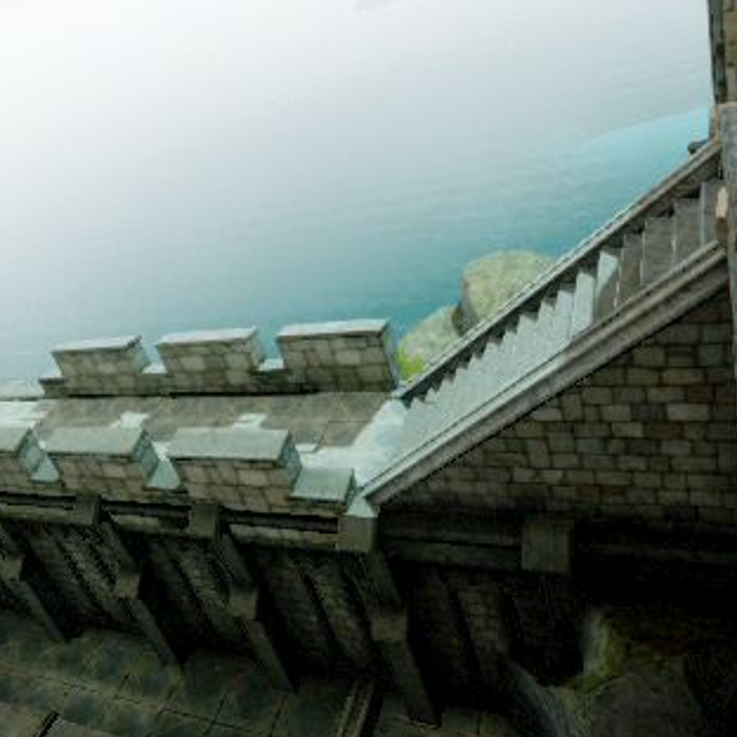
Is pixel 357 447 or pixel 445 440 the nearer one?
pixel 445 440

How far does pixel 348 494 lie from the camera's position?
1224cm

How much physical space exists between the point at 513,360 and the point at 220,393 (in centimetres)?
715

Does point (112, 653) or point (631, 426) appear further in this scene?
point (112, 653)

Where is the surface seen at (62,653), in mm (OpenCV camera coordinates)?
(-7496, 6914, 17605)

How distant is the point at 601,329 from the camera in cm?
976

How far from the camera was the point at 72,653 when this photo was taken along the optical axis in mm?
17542

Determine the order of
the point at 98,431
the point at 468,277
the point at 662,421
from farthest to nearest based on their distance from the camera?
the point at 468,277 → the point at 98,431 → the point at 662,421

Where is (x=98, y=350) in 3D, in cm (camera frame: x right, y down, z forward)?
(-639, -41, 1684)

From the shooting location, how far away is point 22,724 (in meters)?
15.1

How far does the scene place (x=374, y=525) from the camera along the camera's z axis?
11966mm

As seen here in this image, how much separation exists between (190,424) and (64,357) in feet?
13.6

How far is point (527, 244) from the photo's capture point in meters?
77.6

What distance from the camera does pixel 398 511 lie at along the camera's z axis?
479 inches

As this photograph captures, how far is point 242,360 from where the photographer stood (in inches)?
617

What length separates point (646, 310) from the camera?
359 inches

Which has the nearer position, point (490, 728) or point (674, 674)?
point (674, 674)

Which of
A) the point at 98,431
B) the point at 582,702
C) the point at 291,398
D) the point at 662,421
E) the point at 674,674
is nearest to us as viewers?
the point at 662,421

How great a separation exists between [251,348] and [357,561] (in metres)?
4.95

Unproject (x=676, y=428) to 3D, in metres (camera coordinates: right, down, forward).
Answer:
(3.50, 0.69, 9.80)

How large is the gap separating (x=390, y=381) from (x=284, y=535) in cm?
367

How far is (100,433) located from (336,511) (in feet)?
15.9

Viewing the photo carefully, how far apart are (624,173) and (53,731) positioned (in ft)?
256
